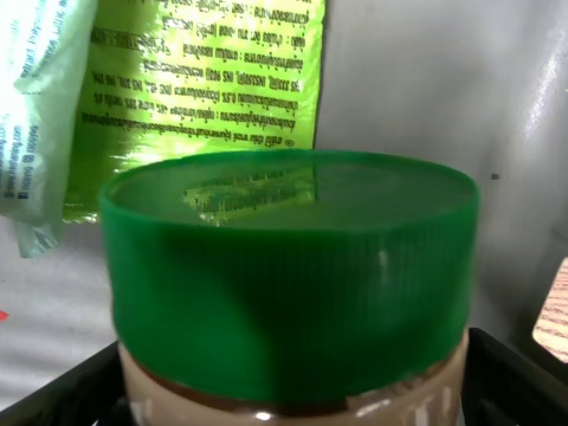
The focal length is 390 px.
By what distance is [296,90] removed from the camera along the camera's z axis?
9.4cm

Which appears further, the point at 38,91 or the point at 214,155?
the point at 214,155

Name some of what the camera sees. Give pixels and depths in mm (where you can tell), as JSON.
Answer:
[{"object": "green packet", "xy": [213, 71], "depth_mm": 90}, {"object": "green-lidded jar", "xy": [283, 266]}]

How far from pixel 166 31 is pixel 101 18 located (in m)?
0.01

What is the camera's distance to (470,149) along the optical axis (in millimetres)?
103

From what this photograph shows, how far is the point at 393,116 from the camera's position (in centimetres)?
10.1

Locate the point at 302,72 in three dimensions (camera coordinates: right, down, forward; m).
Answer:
(0.005, -0.034, 0.092)

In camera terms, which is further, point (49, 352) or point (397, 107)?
point (49, 352)

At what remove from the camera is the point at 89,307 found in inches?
4.74

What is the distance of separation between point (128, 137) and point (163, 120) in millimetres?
10

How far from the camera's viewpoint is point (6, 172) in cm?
7.2

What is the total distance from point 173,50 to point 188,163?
0.090 ft

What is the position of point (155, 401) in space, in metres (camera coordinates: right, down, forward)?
(-0.022, 0.032, 0.067)

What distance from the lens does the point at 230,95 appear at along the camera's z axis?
9.3 cm

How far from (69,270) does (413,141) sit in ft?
0.35

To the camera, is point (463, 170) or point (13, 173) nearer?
point (13, 173)

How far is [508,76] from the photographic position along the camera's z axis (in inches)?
3.83

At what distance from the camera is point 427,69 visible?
0.10 meters
